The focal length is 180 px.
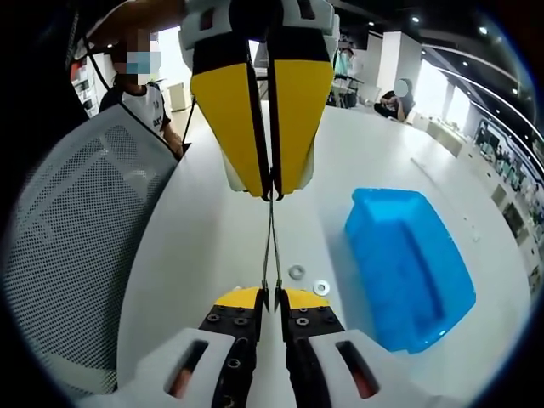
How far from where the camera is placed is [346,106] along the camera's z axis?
2.056 m

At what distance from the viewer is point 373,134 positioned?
472 millimetres

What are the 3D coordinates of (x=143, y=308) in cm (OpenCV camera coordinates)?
(-12.4, 9.5, 11.8)

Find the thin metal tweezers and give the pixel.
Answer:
(267, 256)

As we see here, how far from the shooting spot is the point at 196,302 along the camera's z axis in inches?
5.28

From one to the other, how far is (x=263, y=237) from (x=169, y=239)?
0.357ft

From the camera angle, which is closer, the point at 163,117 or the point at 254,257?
the point at 254,257

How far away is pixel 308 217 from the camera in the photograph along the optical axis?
215 mm

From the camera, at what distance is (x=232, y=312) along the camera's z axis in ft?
0.245

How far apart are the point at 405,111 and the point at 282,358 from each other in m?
2.411

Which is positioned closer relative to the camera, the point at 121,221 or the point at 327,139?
the point at 121,221

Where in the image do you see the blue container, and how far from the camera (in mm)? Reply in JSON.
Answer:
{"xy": [408, 263], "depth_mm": 164}

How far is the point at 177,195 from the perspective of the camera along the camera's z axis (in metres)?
0.229

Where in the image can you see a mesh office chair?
(76, 230)

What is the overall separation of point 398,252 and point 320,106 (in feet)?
0.673

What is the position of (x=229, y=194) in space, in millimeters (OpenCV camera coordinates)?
(-59, -19, 236)

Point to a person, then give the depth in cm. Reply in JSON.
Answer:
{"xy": [140, 93], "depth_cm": 47.8}

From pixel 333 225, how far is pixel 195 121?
10.320 feet

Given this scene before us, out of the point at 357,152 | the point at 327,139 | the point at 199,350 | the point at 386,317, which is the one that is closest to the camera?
the point at 199,350

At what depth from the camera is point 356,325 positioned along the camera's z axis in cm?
12.3

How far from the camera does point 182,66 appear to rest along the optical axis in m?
2.731
